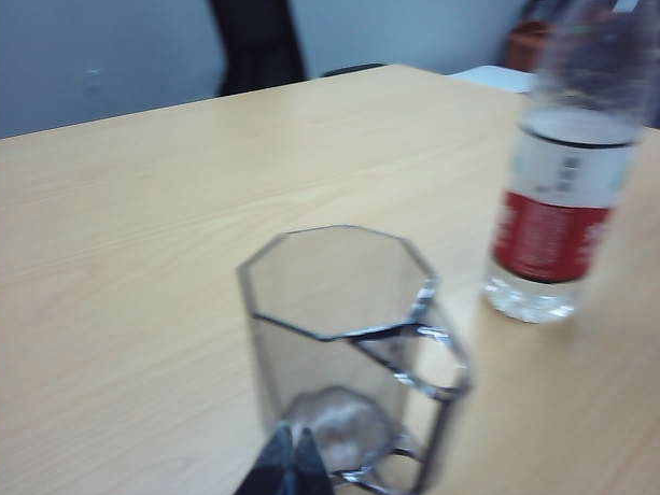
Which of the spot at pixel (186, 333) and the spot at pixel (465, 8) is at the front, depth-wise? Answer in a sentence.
Between the spot at pixel (186, 333) and the spot at pixel (465, 8), the one more in the foreground is the spot at pixel (186, 333).
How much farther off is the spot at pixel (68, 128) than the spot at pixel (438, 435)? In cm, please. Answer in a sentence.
Relative to the camera, the spot at pixel (68, 128) is deeper than the spot at pixel (438, 435) by 49.7 cm.
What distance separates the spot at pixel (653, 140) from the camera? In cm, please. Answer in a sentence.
The spot at pixel (653, 140) is at a depth of 61.0 cm.
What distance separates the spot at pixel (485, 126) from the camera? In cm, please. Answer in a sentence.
The scene depth at the spot at pixel (485, 126) is 66.9 cm.
